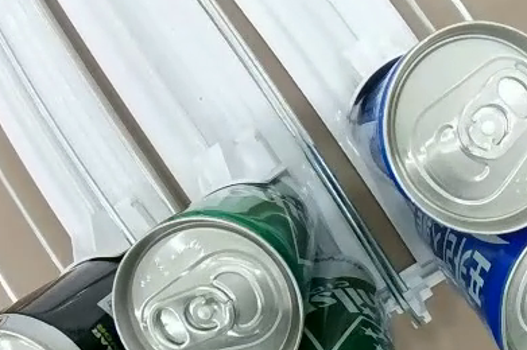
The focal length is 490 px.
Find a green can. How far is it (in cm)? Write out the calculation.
Position in the image: (209, 291)
Opposite edges: (113, 290), (305, 290)
Apparent span = 305 − 113 = 192 px
True span ≈ 5.1 cm
Depth = focal length × true span ÷ apparent span = 490 × 5.1 ÷ 192 = 13.0 cm
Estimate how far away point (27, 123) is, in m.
0.26
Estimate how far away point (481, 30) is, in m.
0.10
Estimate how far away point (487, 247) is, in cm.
12.9
